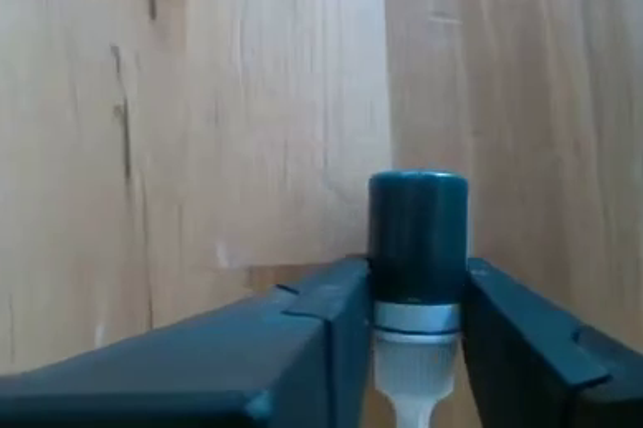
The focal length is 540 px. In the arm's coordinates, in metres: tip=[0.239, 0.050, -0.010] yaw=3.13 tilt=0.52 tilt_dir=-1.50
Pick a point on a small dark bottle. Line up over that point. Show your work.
Small dark bottle: pixel (419, 233)
Going straight down, the gripper lands at: (421, 278)
Gap right in the picture ≈ -0.001 m
Gap up in the picture ≈ 0.008 m
Picture right, in the arm's axes = (cos(yaw), sin(yaw)) = (cos(3.13), sin(3.13)) = (-1.000, 0.012)
Picture up, in the arm's axes = (-sin(yaw), cos(yaw)) = (-0.012, -1.000)
Move = gap right × picture right + gap up × picture up = -0.001 × (-1.000, 0.012) + 0.008 × (-0.012, -1.000) = (0.001, -0.008) m
New position = tip + move = (0.239, 0.050) + (0.001, -0.008) = (0.240, 0.042) m
Length of the move = √(0.001² + (-0.008)²) = 0.008 m
Lined up before moving (within 0.02 m)? 0.008 < 0.02, so yes
